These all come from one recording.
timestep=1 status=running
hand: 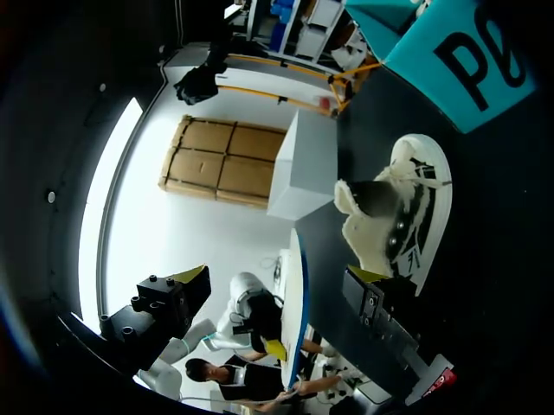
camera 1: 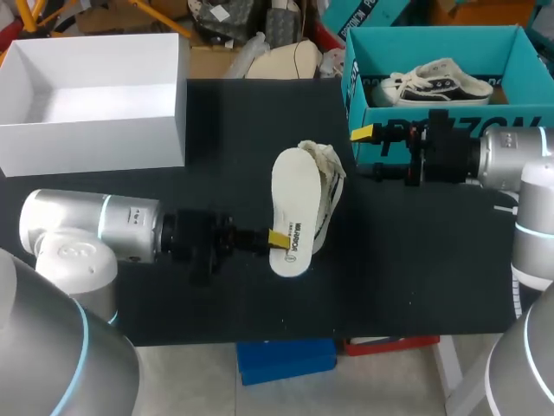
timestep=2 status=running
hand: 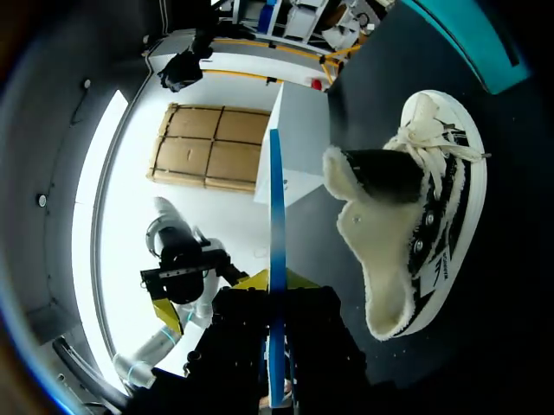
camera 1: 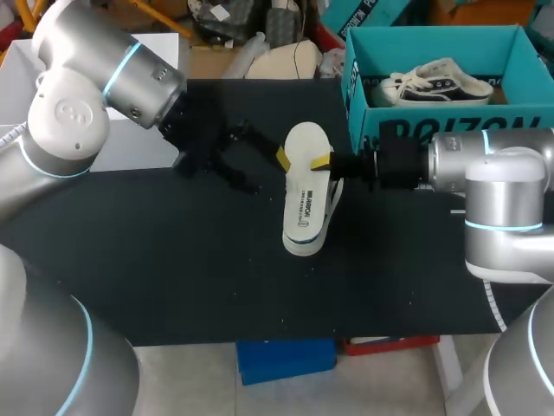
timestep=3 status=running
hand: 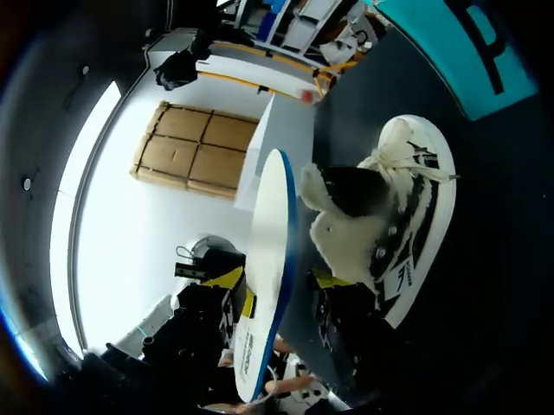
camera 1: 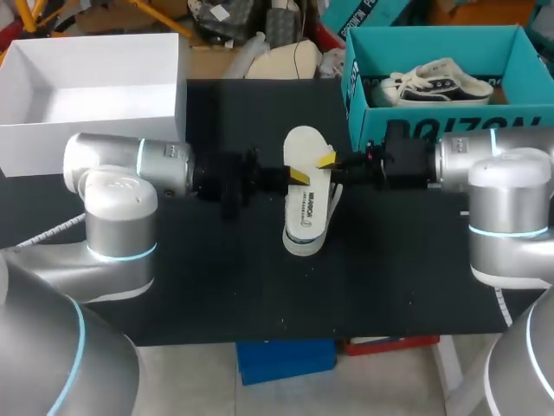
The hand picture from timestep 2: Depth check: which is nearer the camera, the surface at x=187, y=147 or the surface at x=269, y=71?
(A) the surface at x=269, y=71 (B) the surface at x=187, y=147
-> B
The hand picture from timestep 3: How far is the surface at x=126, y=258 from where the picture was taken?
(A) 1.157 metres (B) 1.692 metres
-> A
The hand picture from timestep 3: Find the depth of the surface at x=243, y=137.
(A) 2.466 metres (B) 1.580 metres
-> B
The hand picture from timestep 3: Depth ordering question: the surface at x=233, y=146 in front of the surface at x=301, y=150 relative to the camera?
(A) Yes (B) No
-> B
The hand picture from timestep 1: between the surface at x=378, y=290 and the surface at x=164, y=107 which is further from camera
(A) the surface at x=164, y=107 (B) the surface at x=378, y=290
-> A
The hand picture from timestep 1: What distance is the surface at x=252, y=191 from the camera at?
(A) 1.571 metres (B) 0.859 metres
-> A
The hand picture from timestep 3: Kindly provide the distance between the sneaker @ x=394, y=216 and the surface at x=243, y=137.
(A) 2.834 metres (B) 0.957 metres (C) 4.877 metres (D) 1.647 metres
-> D
